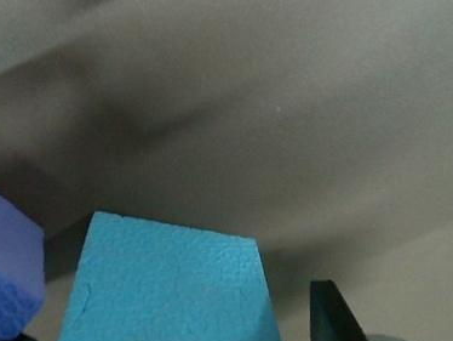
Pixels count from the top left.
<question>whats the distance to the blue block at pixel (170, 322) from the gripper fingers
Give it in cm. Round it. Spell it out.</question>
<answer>four centimetres</answer>
